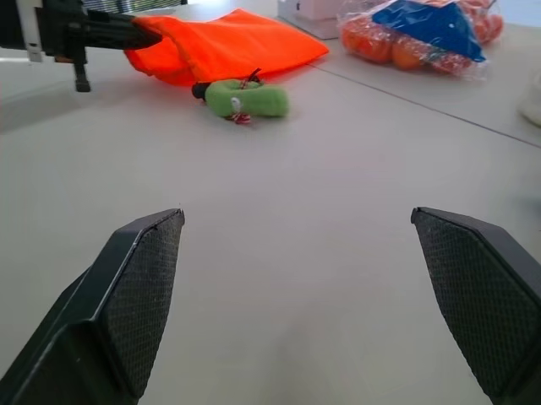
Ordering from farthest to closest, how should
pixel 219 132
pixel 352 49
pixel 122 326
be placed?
pixel 352 49 → pixel 219 132 → pixel 122 326

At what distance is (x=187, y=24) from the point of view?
0.325m

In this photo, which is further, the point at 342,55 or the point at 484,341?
the point at 342,55

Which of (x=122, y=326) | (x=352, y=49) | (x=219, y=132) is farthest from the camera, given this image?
(x=352, y=49)

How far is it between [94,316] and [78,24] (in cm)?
32.2

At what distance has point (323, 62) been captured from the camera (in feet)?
1.364

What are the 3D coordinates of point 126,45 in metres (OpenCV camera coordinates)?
(-0.136, -0.154, 0.323)

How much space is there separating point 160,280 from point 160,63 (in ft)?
1.018

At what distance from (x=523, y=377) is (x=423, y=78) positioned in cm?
37.3

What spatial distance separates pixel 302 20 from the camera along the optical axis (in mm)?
506

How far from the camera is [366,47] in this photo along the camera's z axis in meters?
0.390

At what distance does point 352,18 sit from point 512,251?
1.348ft

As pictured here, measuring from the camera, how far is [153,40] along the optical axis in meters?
0.329

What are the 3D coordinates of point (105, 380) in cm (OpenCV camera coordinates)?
(-2.9, 3.3, 6.1)

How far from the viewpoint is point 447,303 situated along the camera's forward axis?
81 mm

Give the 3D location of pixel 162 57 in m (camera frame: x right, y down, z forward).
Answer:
(-0.104, -0.146, 0.334)

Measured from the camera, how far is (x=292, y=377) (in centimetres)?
11.8

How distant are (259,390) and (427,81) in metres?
0.365

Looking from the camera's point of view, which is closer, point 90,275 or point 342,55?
point 90,275

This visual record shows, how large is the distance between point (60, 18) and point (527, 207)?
37.7cm

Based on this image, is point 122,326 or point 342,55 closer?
point 122,326

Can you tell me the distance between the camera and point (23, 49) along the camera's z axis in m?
0.282

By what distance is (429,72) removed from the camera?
0.381 metres
